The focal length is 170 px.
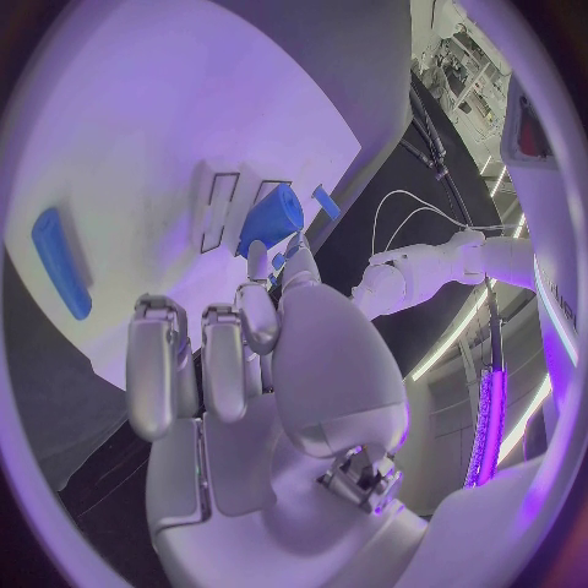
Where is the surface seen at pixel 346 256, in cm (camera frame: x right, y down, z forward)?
(28.3, -14.6, 77.4)

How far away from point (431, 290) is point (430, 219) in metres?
0.411

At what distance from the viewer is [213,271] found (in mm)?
171

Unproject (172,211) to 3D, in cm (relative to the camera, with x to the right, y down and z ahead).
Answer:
(-7.0, -4.0, 8.0)

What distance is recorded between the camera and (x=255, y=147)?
0.096 m

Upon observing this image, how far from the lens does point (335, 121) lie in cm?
13.3

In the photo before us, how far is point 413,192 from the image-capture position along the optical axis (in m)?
0.505

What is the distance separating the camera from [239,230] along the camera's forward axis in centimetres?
13.0

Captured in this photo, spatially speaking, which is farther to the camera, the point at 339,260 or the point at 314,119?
the point at 339,260

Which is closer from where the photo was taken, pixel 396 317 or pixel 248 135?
pixel 248 135

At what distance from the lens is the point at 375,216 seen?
2.044 ft

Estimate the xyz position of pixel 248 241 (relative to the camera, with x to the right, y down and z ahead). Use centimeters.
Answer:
(-3.3, -3.5, 13.3)

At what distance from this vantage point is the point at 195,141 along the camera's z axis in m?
0.063

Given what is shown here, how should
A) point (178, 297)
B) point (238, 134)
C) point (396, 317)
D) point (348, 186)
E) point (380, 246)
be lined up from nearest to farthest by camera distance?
point (238, 134) → point (178, 297) → point (348, 186) → point (380, 246) → point (396, 317)

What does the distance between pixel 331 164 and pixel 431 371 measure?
333.6cm

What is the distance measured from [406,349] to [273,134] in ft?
4.338

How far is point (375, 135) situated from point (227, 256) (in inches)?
12.83

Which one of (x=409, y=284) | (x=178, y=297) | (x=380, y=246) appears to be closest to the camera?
(x=178, y=297)

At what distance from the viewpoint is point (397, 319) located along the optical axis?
38.55 inches

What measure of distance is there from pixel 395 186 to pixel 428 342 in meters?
0.925

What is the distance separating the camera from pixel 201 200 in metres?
0.088

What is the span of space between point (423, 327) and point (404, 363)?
26.9 cm

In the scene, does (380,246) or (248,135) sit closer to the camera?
(248,135)
